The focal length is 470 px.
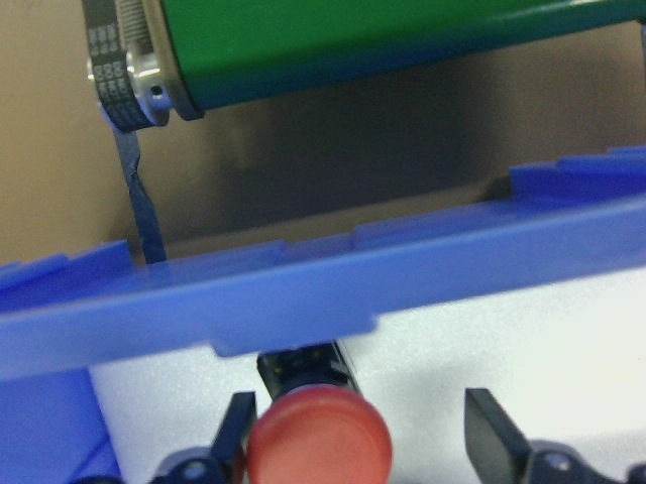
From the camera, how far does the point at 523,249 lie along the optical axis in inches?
3.17

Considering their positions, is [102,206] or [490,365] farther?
[102,206]

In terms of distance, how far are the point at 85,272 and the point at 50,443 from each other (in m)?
0.064

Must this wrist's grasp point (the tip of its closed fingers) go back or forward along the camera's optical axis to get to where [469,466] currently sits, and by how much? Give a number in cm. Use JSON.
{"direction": "forward", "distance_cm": 4.6}

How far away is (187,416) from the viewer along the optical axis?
0.673ft

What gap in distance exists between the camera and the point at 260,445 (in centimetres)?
12.7

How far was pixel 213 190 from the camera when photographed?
0.717ft

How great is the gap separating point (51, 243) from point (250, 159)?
0.104 meters

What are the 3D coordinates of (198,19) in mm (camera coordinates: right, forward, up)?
(-38, 140, 66)

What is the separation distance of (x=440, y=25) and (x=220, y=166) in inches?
4.60

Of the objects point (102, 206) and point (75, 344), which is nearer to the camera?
point (75, 344)

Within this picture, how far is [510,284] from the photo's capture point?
8.2 centimetres

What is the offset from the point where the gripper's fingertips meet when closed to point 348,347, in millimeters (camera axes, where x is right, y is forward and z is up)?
(-2, 39, 13)

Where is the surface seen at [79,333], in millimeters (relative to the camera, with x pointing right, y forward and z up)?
(-45, 85, -17)

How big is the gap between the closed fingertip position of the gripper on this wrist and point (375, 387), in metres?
0.043

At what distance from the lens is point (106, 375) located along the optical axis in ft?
0.659

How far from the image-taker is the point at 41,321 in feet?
0.278

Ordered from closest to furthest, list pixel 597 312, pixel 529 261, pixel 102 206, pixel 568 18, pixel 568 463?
1. pixel 529 261
2. pixel 568 463
3. pixel 568 18
4. pixel 597 312
5. pixel 102 206

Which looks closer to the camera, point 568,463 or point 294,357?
point 568,463

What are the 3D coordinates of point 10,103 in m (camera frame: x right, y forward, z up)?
(-0.145, 0.215, 0.064)

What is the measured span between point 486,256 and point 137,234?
183 mm

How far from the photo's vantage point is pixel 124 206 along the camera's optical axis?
0.723 ft

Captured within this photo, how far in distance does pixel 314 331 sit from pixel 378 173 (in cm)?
14.2

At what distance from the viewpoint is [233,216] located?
0.220 metres

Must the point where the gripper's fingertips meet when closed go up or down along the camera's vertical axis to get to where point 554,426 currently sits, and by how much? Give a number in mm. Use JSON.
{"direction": "down", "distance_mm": 22}

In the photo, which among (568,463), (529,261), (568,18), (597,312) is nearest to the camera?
(529,261)

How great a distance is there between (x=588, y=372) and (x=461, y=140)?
0.114m
